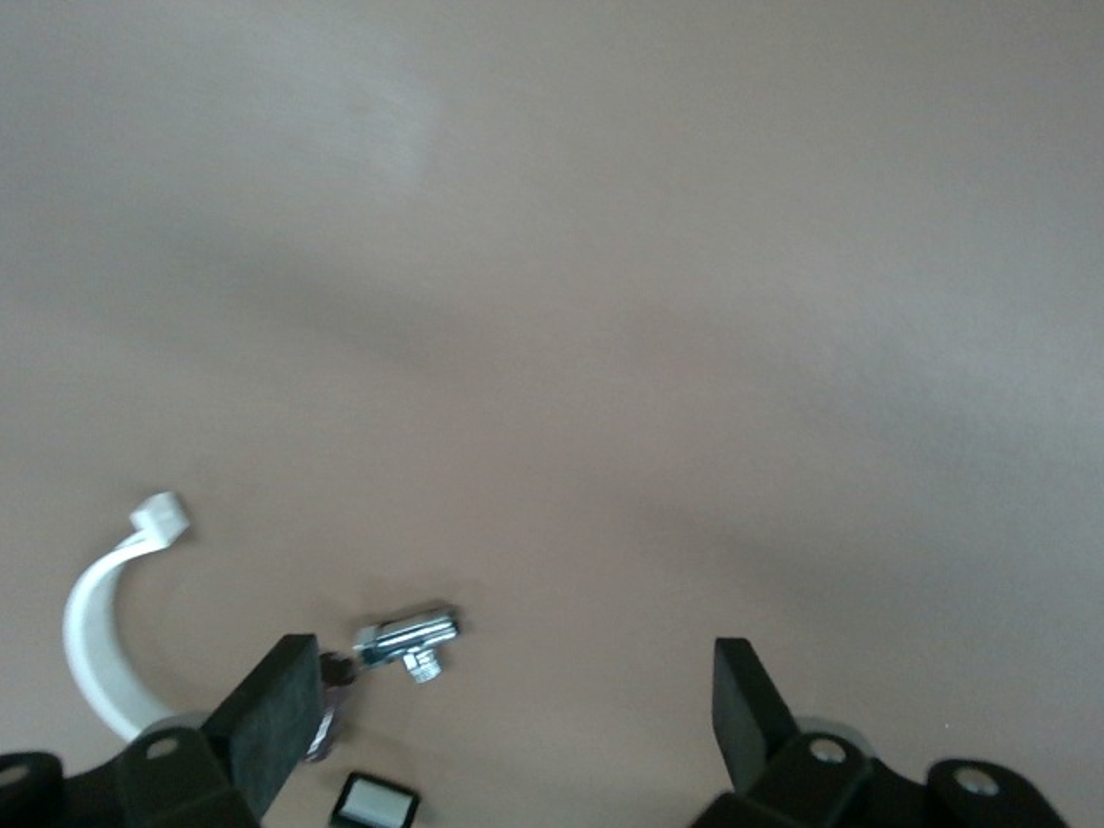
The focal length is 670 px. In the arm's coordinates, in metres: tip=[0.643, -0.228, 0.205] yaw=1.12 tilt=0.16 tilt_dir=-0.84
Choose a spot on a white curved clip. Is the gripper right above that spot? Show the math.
White curved clip: pixel (100, 633)
Spot straight below the gripper: (562, 443)
Error right in the picture ≈ -0.292 m
Error up in the picture ≈ -0.125 m
Picture right, in the arm's axes = (cos(yaw), sin(yaw)) = (cos(1.12), sin(1.12)) = (0.436, 0.900)
Picture up, in the arm's axes = (-sin(yaw), cos(yaw)) = (-0.900, 0.436)
Move = error right * picture right + error up * picture up = -0.292 * (0.436, 0.900) + (-0.125) * (-0.900, 0.436) = (-0.015, -0.317) m
Goal = tip + move = (0.643, -0.228) + (-0.015, -0.317) = (0.628, -0.545) m
Length of the move = sqrt((-0.015)^2 + (-0.317)^2) = 0.317 m
Lined up (within 0.02 m)? 0.317 >= 0.02, so no
